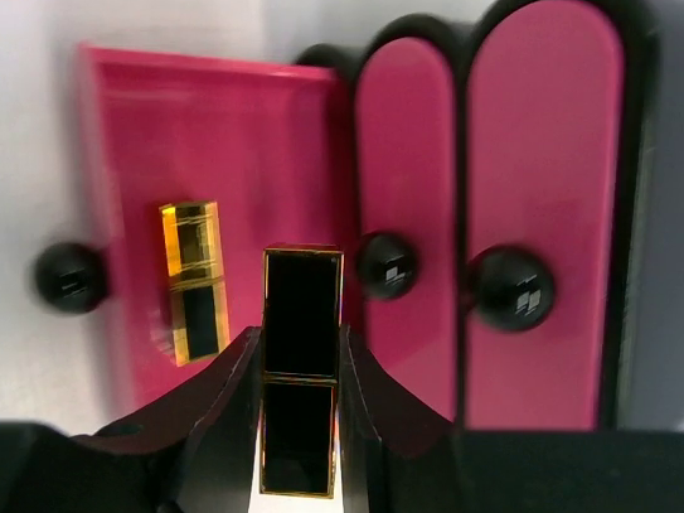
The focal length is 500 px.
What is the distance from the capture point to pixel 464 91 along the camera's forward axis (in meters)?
0.179

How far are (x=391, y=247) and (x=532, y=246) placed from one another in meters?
0.057

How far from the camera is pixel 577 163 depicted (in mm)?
152

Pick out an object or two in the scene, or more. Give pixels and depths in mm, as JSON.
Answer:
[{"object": "round black knob", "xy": [69, 277], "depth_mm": 184}, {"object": "held lipstick", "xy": [302, 301], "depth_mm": 137}, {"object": "bottom drawer", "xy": [241, 122], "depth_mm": 246}]

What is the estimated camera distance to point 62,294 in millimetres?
183

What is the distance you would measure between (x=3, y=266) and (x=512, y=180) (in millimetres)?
200

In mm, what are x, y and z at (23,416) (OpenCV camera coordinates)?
(-140, 70, 206)

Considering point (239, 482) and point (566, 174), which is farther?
point (566, 174)

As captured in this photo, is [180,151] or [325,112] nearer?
[180,151]

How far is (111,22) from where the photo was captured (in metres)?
0.212

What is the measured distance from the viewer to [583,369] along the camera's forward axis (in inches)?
6.29

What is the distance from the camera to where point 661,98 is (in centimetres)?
14.2

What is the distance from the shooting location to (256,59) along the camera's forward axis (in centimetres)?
25.9

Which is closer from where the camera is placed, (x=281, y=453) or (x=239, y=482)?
(x=239, y=482)

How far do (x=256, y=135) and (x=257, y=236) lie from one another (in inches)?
2.03

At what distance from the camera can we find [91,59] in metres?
0.176

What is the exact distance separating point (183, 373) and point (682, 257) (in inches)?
8.55

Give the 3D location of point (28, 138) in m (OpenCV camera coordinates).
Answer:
(-0.127, -0.048, 0.196)
